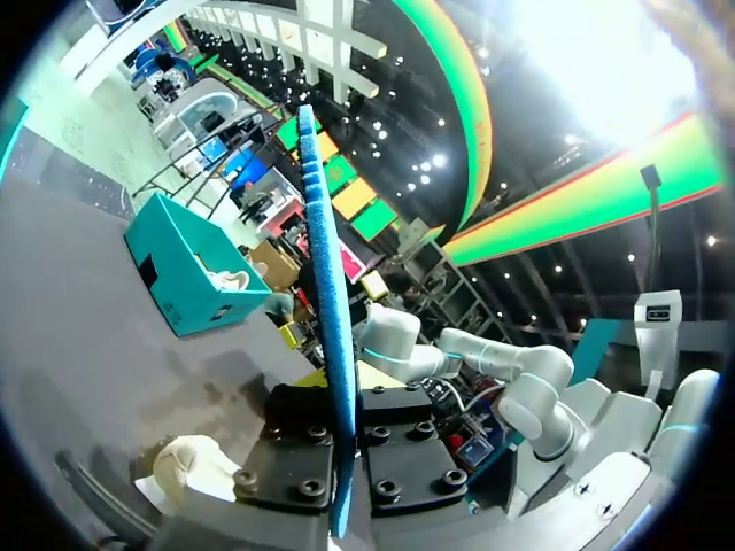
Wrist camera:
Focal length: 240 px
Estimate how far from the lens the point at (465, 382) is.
Roughly 2414 mm
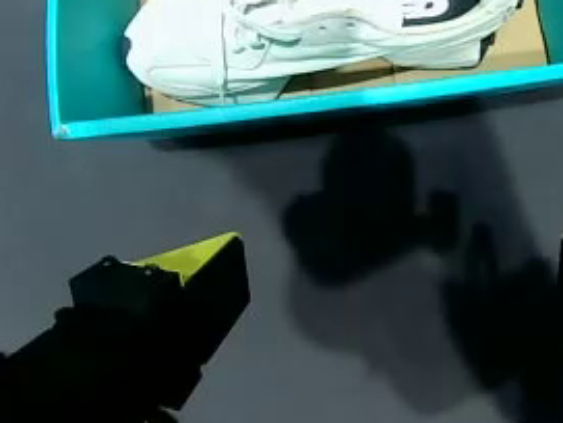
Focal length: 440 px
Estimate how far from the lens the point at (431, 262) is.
Roughly 358 mm
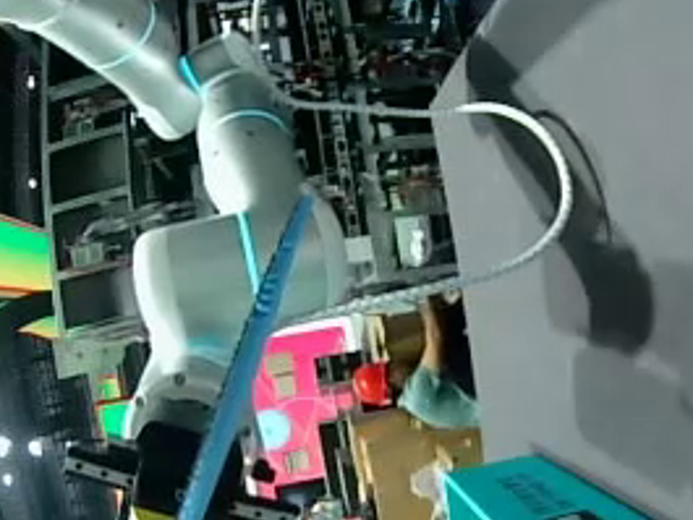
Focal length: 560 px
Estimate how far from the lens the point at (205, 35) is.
Roughly 2552 mm
